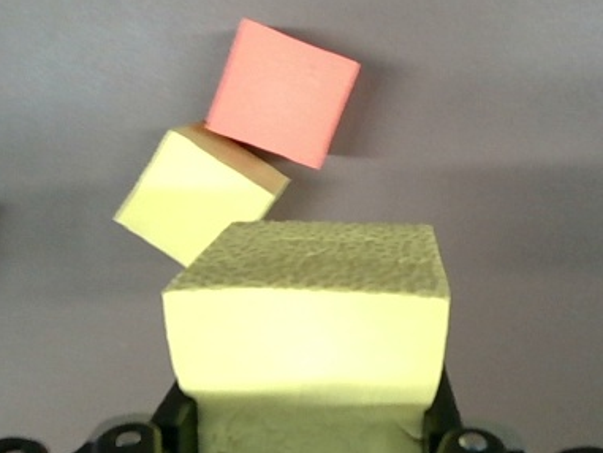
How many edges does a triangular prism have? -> Nine edges
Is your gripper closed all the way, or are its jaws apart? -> Its jaws are apart, with a yellow block between them.
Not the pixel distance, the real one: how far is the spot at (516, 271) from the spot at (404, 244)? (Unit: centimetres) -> around 25.1 cm
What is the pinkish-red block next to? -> It is right next to a yellow block that isn't between your gripper's jaws.
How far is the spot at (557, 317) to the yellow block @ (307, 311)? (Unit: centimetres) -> around 31.0 cm
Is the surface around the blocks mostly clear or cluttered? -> The surface in view is mostly clear.
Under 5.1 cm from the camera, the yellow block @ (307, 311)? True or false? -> false
